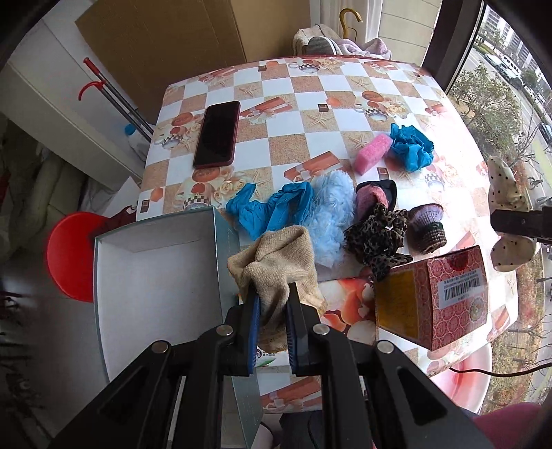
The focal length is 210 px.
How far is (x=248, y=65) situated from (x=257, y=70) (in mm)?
38

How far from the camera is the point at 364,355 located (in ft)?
0.22

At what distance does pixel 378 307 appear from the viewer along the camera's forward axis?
20.5 cm

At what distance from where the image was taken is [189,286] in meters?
0.30

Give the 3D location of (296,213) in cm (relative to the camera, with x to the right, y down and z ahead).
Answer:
(3.4, -2.9, 28.0)

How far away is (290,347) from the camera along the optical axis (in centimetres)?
7.8

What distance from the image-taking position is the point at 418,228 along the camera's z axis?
255mm

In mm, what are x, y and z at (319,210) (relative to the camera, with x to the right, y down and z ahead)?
(61, -32, 262)

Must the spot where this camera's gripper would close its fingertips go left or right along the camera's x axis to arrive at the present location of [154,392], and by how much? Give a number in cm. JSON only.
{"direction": "left", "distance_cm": 3.6}

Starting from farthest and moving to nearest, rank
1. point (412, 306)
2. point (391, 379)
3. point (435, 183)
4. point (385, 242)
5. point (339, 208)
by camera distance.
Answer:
point (435, 183)
point (339, 208)
point (385, 242)
point (412, 306)
point (391, 379)

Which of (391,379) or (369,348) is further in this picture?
(369,348)

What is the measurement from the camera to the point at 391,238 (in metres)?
0.22

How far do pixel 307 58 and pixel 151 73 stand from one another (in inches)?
24.72

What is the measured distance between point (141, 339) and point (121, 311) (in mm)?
65

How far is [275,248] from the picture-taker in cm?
11.7

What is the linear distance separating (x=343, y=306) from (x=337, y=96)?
0.41 m

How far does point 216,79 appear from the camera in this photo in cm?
41.2

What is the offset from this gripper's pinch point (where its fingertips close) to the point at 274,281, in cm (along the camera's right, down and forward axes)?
(0.2, -1.3, -3.0)

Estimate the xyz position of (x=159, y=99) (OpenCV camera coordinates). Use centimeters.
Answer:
(-50.0, -61.2, 71.2)

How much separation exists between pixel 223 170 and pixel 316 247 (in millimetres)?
209

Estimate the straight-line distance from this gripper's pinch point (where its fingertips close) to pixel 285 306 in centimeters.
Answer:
2.9

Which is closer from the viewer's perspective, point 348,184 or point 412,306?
point 412,306

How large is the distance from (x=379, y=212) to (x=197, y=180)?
11.55 inches

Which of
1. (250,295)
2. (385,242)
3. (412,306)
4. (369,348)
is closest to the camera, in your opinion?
(369,348)

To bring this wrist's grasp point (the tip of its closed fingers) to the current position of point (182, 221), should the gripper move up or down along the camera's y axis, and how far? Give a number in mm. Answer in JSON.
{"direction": "up", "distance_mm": 52}

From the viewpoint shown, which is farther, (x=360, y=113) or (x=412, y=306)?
(x=360, y=113)

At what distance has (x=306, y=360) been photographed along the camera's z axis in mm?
68
